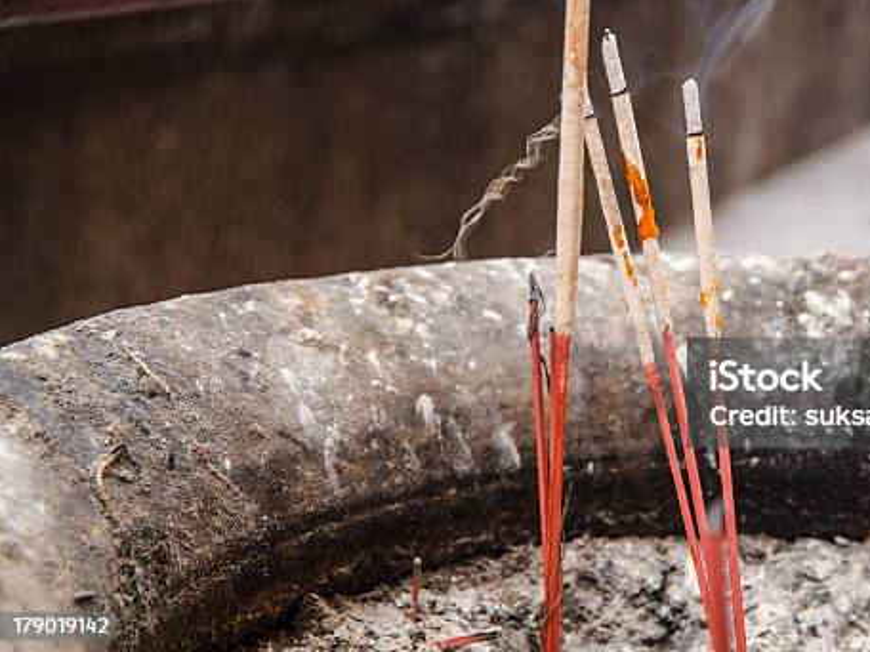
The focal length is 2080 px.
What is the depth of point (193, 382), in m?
0.808
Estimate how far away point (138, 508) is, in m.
0.759
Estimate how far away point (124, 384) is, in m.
0.789
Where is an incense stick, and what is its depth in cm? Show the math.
Location: (640, 334)
Edges: (586, 101), (712, 624)
Span in the image = sqrt((712 - 586)^2 + (624 - 101)^2) = 538 px
Actual span: about 20.0 cm
Distance = focal length * actual span / span in the image = 2080 * 20.0 / 538 = 77.3 cm
